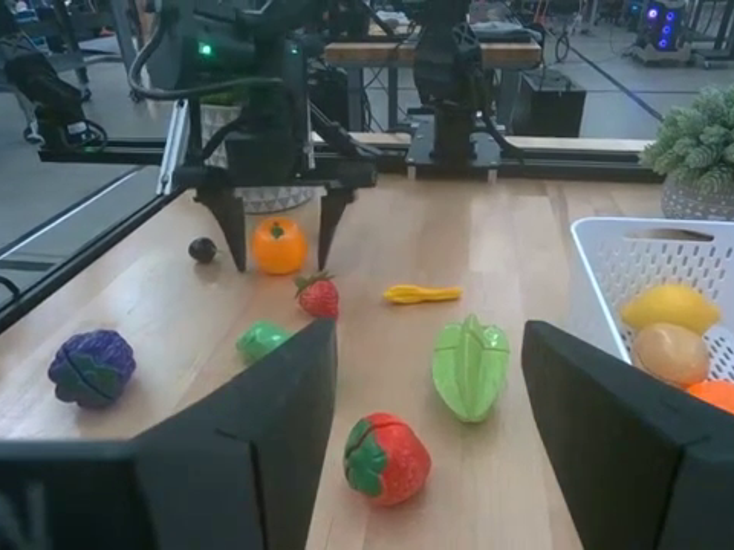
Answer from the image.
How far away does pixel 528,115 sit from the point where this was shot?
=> 2.391 m
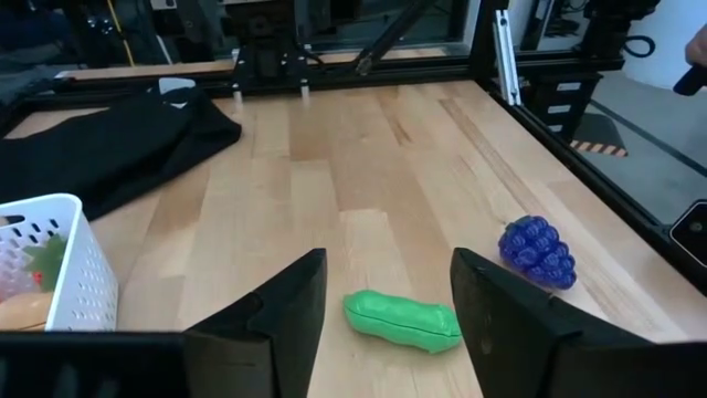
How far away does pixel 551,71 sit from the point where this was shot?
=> 0.649 m
